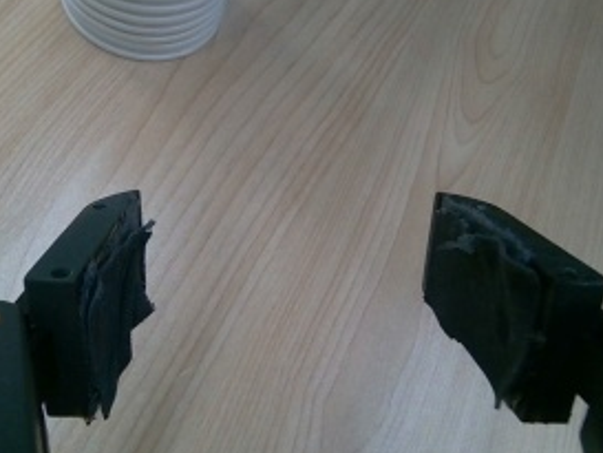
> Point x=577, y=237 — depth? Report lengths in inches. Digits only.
9.2
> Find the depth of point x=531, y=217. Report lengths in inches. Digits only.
9.0
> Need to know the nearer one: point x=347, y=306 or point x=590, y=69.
point x=347, y=306
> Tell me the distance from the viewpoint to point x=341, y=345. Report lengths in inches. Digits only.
7.0
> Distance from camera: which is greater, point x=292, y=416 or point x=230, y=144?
point x=230, y=144
